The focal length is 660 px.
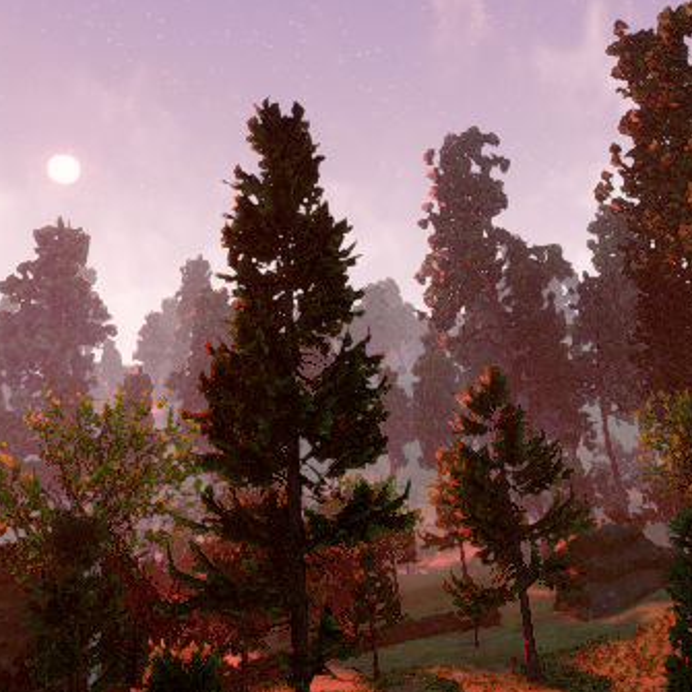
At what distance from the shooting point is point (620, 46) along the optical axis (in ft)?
170

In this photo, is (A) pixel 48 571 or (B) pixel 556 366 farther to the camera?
(B) pixel 556 366

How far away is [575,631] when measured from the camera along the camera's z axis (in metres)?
38.0

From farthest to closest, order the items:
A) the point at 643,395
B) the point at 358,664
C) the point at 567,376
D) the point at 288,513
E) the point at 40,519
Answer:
the point at 567,376, the point at 643,395, the point at 358,664, the point at 40,519, the point at 288,513

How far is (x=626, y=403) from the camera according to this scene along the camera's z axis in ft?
231

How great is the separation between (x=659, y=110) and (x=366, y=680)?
144 feet

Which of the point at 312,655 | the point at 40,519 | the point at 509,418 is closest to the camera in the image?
the point at 312,655

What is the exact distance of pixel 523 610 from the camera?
31.6 meters

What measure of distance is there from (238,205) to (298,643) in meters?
15.1

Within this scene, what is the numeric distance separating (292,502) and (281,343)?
18.0 ft

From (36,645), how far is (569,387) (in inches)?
2288

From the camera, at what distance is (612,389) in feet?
240

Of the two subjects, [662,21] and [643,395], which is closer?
[662,21]

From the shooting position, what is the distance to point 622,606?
3809 centimetres

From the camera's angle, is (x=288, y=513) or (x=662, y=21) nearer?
(x=288, y=513)

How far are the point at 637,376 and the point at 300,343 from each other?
170 ft

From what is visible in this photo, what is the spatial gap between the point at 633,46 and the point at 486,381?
37760 mm

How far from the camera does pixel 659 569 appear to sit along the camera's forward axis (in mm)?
38846

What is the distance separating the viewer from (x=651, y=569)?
1530 inches

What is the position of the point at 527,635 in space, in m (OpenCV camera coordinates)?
(8.58, 13.12, 31.41)

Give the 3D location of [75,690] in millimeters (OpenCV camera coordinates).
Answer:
(-8877, 11364, 24563)

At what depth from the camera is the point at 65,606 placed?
24.3 meters

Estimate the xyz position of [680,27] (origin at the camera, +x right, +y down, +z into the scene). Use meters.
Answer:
(22.79, -21.63, 40.87)
